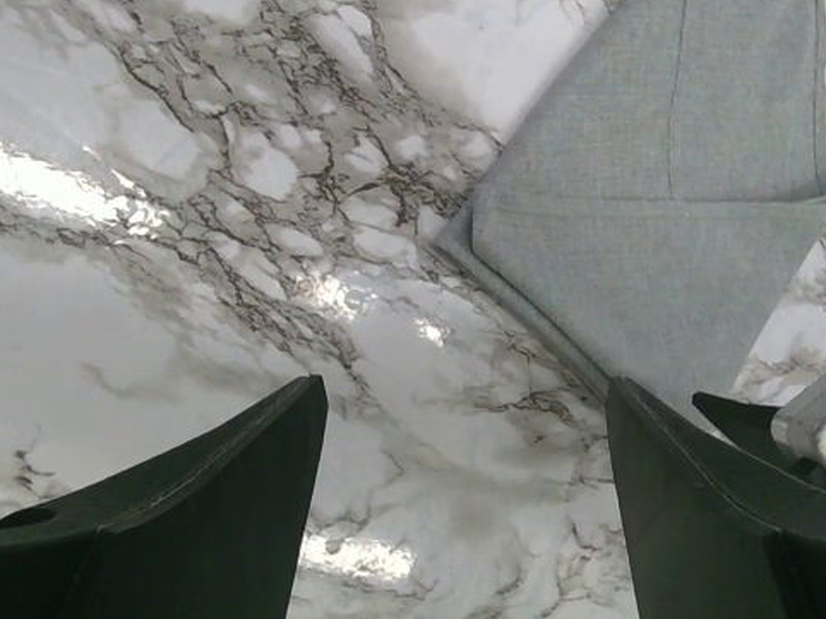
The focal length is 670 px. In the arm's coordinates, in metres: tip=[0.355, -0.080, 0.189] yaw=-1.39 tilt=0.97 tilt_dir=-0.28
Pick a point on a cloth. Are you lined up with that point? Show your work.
Cloth: at (643, 225)
Where the gripper would land if lowered vertically: (267, 340)
Error right in the picture ≈ 0.215 m
Error up in the picture ≈ 0.058 m
Picture right, in the arm's axes = (cos(yaw), sin(yaw)) = (cos(-1.39), sin(-1.39)) = (0.180, -0.984)
Picture up, in the arm's axes = (-sin(yaw), cos(yaw)) = (0.984, 0.180)
Move = error right × picture right + error up × picture up = 0.215 × (0.180, -0.984) + 0.058 × (0.984, 0.180) = (0.096, -0.201) m
New position = tip + move = (0.355, -0.080) + (0.096, -0.201) = (0.451, -0.281) m
Distance to move = √(0.096² + (-0.201)²) = 0.223 m
Lined up (within 0.02 m)? 0.223 ≥ 0.02, so no
